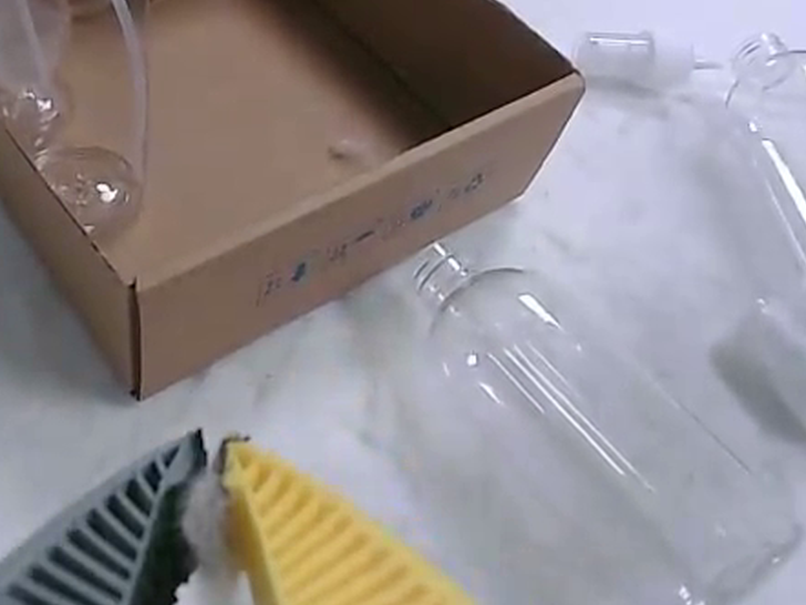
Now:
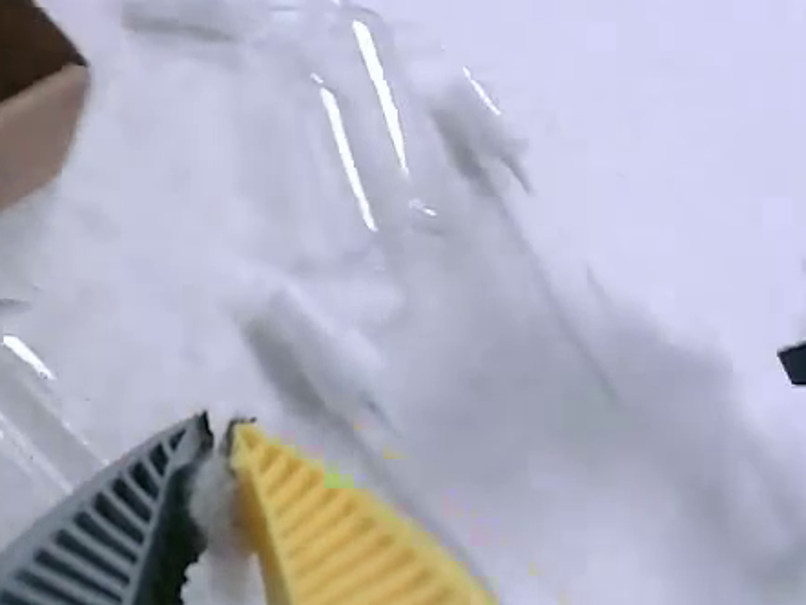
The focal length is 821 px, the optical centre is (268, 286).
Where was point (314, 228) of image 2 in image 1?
[774, 260]
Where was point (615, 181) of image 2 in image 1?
out of view
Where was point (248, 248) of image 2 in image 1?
[708, 272]
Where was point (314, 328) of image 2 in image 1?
[790, 353]
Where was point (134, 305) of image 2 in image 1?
[600, 309]
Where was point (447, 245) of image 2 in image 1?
out of view
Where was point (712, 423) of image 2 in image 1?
out of view
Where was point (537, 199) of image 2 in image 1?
out of view
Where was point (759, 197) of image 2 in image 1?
out of view
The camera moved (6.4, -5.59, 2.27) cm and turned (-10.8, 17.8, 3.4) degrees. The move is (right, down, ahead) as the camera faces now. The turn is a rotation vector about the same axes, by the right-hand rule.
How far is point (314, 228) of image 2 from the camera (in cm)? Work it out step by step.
Same point in image 1: (774, 260)
Lens distortion: small
With the camera's turn undone = (774, 260) rotated by (10.8, -17.8, -3.4) degrees = (471, 94)
Parallax in x = 471 - 314 = 157 px
Pixels from centre = 471 - 268 = 203 px
Depth = (focal length · move right - pixels from centre · move ahead) / parallax = (821 · 6.4 - 203 · 2.27) / 157 = (5254.4 - 460.81) / 157 = 4793.59 / 157 = 30.5 cm
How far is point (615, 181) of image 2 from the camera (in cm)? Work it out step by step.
Same point in image 1: out of view, so can't triangulate
Depth ≈ 38.7 cm
